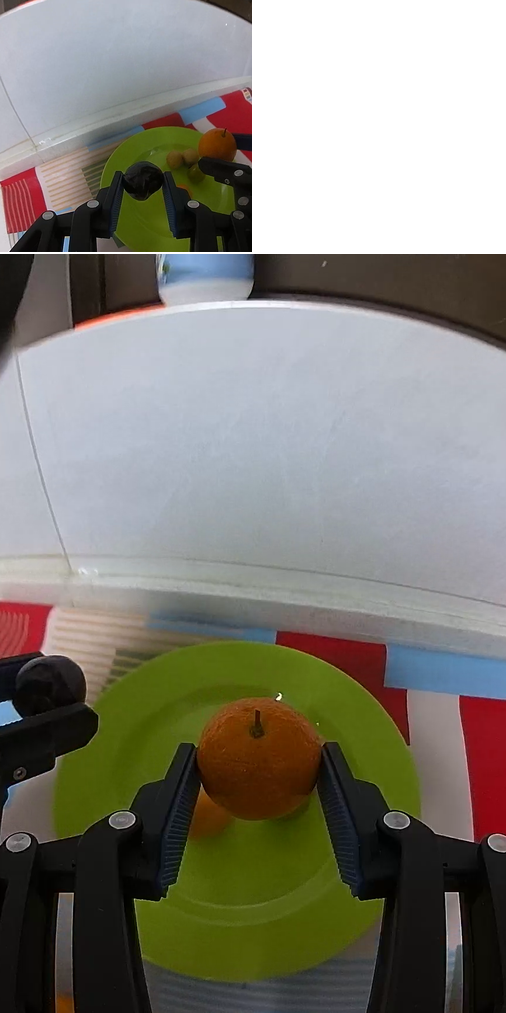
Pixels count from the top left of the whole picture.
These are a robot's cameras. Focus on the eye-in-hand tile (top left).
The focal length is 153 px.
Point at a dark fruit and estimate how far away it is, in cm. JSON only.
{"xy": [143, 180], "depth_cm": 9.7}
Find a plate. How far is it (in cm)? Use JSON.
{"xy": [145, 237], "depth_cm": 15.6}
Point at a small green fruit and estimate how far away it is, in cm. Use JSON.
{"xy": [196, 174], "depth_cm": 20.6}
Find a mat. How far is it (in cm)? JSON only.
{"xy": [244, 109], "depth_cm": 36.3}
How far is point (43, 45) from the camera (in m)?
0.126
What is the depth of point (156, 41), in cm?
20.1
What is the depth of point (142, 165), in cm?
10.7
